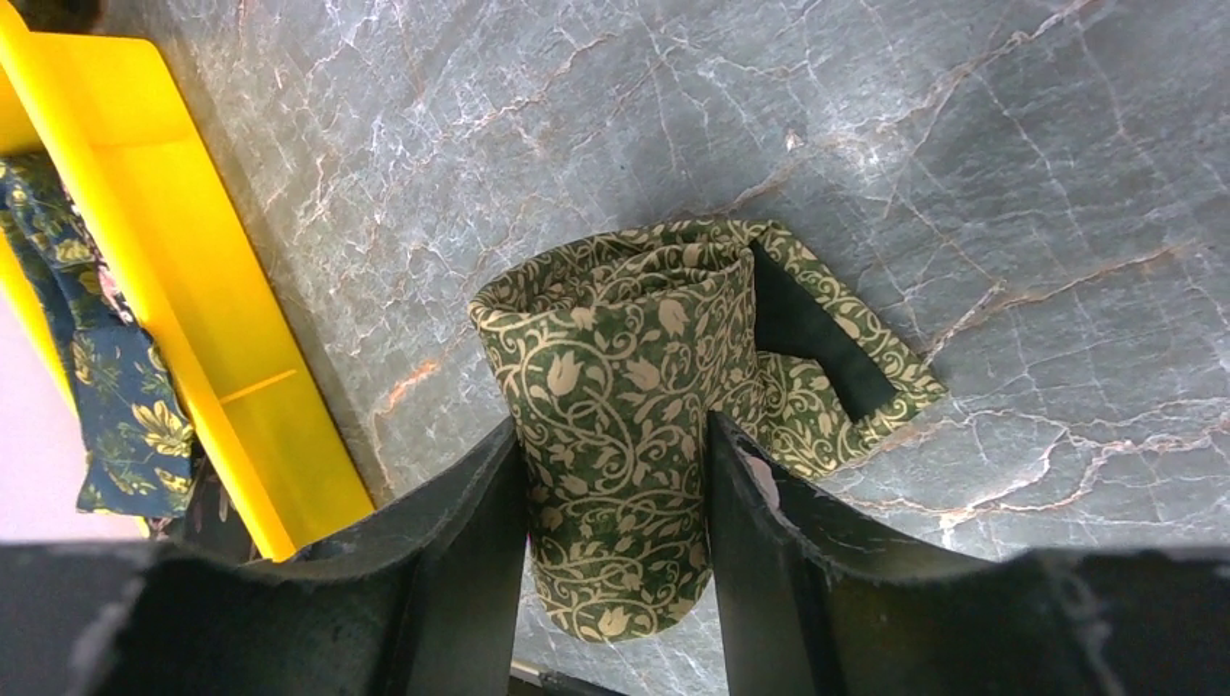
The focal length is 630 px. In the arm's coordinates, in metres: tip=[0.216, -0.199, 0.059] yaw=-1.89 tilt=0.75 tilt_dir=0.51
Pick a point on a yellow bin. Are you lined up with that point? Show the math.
Yellow bin: pixel (92, 105)
Where the gripper would land, going straight down: (709, 358)
Gap right in the picture ≈ -0.280 m
Gap up in the picture ≈ 0.069 m
Picture right, in the arm's axes = (cos(yaw), sin(yaw)) = (cos(-1.89), sin(-1.89)) = (-0.314, -0.949)
Picture up, in the arm's axes = (-sin(yaw), cos(yaw)) = (0.949, -0.314)
Move = gap right * picture right + gap up * picture up = -0.280 * (-0.314, -0.949) + 0.069 * (0.949, -0.314) = (0.153, 0.244) m
Goal = tip + move = (0.216, -0.199) + (0.153, 0.244) = (0.369, 0.045) m
Length of the move = sqrt(0.153^2 + 0.244^2) = 0.288 m
Lined up (within 0.02 m)? 0.288 >= 0.02, so no
